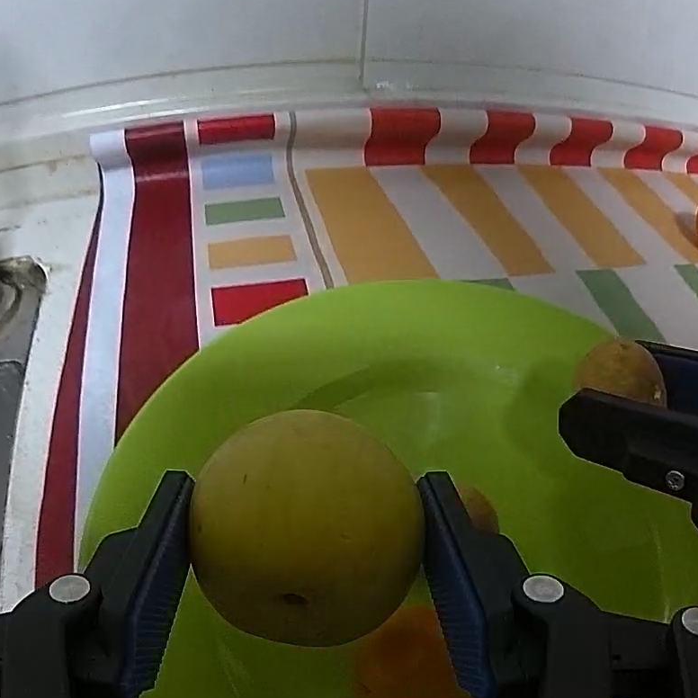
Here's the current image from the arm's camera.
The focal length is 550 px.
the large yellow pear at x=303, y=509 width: 45 mm
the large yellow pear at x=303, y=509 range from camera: 95 mm
